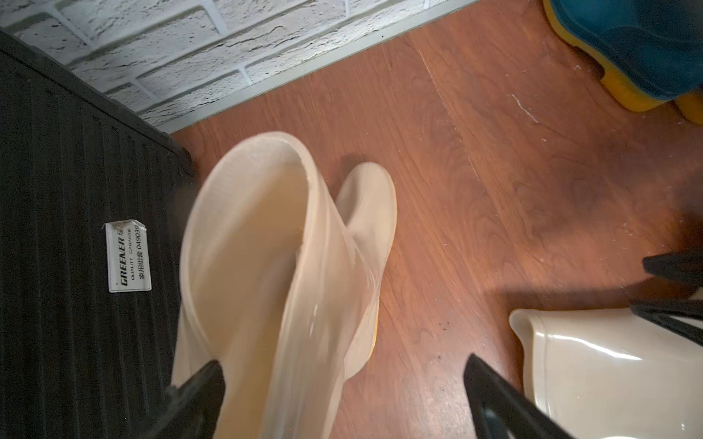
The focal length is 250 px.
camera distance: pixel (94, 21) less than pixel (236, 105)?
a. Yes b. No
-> a.
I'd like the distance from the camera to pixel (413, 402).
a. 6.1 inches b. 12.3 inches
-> b.
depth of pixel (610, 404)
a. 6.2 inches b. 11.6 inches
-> b.
